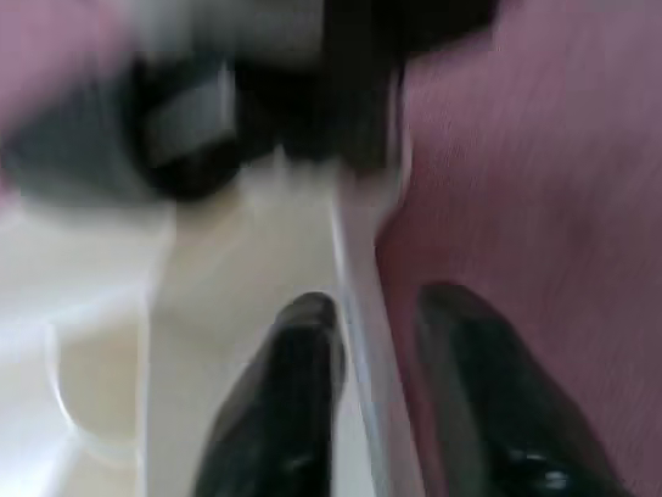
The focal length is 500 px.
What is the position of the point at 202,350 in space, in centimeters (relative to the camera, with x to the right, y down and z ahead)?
(-4.1, 3.2, 15.8)

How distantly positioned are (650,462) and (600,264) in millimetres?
49

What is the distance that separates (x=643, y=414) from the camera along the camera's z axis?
4.50 inches

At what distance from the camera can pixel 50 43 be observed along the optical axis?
0.306 m

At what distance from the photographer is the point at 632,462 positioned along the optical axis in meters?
0.112

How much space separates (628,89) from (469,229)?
64mm

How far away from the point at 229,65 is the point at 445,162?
0.328 ft

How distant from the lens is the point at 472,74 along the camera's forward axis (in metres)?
0.174

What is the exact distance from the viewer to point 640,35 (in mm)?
156

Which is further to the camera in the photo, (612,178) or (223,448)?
(612,178)

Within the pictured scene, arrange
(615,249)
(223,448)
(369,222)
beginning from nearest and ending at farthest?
(223,448)
(615,249)
(369,222)

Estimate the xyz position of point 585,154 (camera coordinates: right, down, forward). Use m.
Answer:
(0.075, -0.028, 0.146)

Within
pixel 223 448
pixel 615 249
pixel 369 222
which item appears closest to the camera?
pixel 223 448

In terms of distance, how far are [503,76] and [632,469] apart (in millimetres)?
124

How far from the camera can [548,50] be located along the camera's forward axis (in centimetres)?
16.7

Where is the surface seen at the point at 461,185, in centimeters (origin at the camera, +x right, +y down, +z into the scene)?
(4.2, -2.0, 15.8)

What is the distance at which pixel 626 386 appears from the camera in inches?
4.65

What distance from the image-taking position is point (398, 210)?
0.163 metres

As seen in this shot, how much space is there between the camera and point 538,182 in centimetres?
14.8

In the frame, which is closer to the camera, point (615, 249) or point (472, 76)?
point (615, 249)

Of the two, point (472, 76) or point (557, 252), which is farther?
point (472, 76)

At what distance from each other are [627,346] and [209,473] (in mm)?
107
